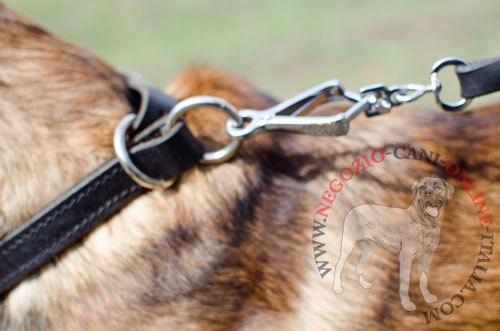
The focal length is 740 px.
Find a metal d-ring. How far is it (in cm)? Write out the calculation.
Location: (211, 103)
Edge pixels: (182, 100), (236, 149)
Apparent size = sqrt((236 - 182)^2 + (149 - 100)^2) = 73 px
Real size ≈ 4.0 cm
Distance from the camera = focal length * real size / apparent size = 740 * 4.0 / 73 = 40.5 cm
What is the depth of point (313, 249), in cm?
42.3
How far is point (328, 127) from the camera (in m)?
0.399
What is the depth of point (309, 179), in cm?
43.3
